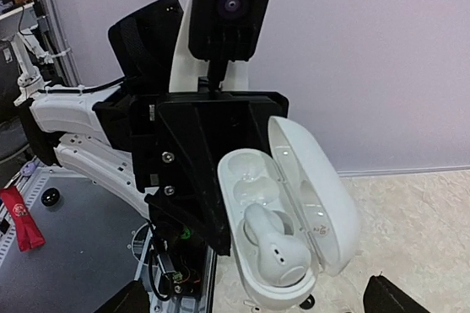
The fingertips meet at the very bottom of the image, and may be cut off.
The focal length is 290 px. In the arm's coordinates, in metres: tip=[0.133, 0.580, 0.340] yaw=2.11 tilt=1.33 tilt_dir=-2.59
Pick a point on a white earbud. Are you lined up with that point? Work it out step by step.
White earbud: pixel (284, 258)
Where the gripper would land if it went straight down: (256, 298)
Gap right in the picture ≈ 0.009 m
Gap up in the picture ≈ -0.001 m
Picture right, in the arm's axes = (cos(yaw), sin(yaw)) = (cos(2.11), sin(2.11)) = (-0.513, 0.858)
Picture up, in the arm's axes = (-sin(yaw), cos(yaw)) = (-0.858, -0.513)
Move = gap right × picture right + gap up × picture up = 0.009 × (-0.513, 0.858) + (-0.001) × (-0.858, -0.513) = (-0.004, 0.008) m
Target = tip + move = (0.133, 0.580) + (-0.004, 0.008) = (0.129, 0.588) m
Length of the move = √((-0.004)² + 0.008²) = 0.009 m
Lined up (within 0.02 m)? 0.009 < 0.02, so yes
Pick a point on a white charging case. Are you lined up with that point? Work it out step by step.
White charging case: pixel (296, 184)
Where the gripper would land if it went straight down: (256, 298)
Gap right in the picture ≈ 0.015 m
Gap up in the picture ≈ 0.027 m
Picture right, in the arm's axes = (cos(yaw), sin(yaw)) = (cos(2.11), sin(2.11)) = (-0.513, 0.858)
Picture up, in the arm's axes = (-sin(yaw), cos(yaw)) = (-0.858, -0.513)
Move = gap right × picture right + gap up × picture up = 0.015 × (-0.513, 0.858) + 0.027 × (-0.858, -0.513) = (-0.031, -0.001) m
Target = tip + move = (0.133, 0.580) + (-0.031, -0.001) = (0.102, 0.579) m
Length of the move = √((-0.031)² + (-0.001)²) = 0.031 m
Lined up (within 0.02 m)? 0.031 ≥ 0.02, so no
